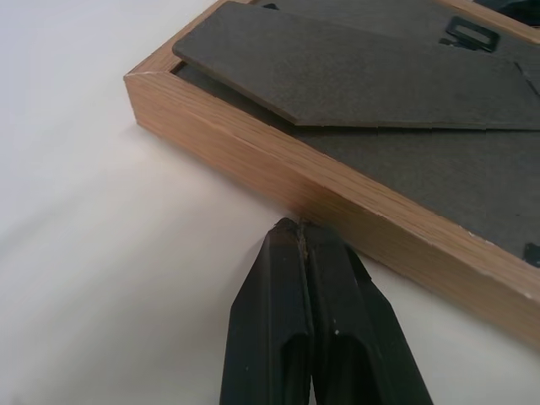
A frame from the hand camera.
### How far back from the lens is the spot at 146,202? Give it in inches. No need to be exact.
Relative to the camera, the spot at 146,202 sits at a depth of 4 in.

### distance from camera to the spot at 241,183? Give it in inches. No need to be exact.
Measured from the camera, the spot at 241,183 is 4 in away.

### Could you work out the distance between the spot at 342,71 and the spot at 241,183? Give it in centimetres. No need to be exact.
Measured point to point, the spot at 342,71 and the spot at 241,183 are 5 cm apart.

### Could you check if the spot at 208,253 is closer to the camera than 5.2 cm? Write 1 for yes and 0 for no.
0

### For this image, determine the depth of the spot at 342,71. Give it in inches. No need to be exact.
Measured from the camera, the spot at 342,71 is 4 in away.

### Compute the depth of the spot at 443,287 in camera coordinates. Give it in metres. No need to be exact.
Seen from the camera, the spot at 443,287 lies at a depth of 0.09 m.

